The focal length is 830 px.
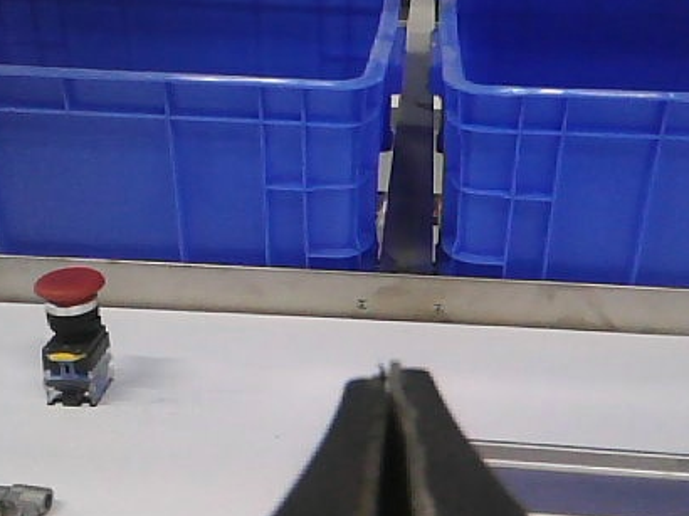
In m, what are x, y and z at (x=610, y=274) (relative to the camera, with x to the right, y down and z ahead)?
(0.193, 0.012, 0.596)

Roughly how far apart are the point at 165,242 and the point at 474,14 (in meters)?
0.39

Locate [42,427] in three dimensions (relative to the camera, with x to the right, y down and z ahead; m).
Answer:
(-0.172, 0.096, 0.489)

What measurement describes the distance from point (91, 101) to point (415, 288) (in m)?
0.26

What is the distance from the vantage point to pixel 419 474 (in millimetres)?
87

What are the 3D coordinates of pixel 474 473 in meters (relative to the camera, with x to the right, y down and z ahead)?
(0.014, 0.022, 0.087)

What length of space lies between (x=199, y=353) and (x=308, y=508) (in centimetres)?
49.3

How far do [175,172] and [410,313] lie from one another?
0.651 feet

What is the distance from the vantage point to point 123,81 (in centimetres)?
55.4

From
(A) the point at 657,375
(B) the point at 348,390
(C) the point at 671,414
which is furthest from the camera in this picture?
(A) the point at 657,375

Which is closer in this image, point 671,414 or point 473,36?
point 671,414

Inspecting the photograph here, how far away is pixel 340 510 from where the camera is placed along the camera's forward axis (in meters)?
0.08

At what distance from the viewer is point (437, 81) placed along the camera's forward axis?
623mm

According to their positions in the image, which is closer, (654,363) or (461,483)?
(461,483)

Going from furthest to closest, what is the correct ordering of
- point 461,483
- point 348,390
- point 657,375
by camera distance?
1. point 657,375
2. point 348,390
3. point 461,483

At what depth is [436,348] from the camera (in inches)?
22.55

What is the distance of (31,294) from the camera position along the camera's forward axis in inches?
25.27

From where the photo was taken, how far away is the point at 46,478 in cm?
44.8

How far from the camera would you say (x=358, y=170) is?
0.58 m

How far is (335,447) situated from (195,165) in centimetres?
50.9

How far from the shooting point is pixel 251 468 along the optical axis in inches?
17.88

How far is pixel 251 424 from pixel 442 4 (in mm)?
423
